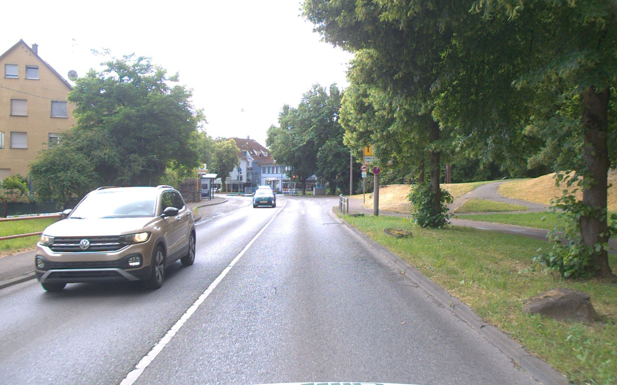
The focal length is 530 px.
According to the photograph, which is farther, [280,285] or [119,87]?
[119,87]

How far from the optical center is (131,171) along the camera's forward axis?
2323cm

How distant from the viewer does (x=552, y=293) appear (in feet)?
19.2

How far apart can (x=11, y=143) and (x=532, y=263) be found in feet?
143

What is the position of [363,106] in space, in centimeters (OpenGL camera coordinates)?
(199, 296, -1887)

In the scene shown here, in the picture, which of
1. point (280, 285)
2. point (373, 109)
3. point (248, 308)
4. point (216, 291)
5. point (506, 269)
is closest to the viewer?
point (248, 308)

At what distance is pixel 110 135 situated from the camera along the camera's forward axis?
78.7ft

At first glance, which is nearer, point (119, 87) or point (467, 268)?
point (467, 268)

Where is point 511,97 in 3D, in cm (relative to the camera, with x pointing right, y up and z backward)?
(398, 178, -1024)

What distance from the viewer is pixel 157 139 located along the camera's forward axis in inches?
1063

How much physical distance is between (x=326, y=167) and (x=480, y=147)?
221 feet

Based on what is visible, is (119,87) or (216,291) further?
(119,87)

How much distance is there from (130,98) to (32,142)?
23.3 meters

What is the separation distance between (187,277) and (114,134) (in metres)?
17.8

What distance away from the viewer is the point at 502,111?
11193 mm

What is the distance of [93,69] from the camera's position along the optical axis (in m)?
25.6

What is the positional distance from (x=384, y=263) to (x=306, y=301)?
4078 mm

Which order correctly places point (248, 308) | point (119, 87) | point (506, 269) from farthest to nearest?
point (119, 87) > point (506, 269) > point (248, 308)

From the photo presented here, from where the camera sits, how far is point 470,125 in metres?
11.4

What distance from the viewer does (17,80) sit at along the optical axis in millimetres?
42885

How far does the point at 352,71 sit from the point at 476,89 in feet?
10.8

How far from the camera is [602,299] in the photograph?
660cm

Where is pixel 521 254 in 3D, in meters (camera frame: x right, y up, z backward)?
(4.61, -1.29, -11.34)
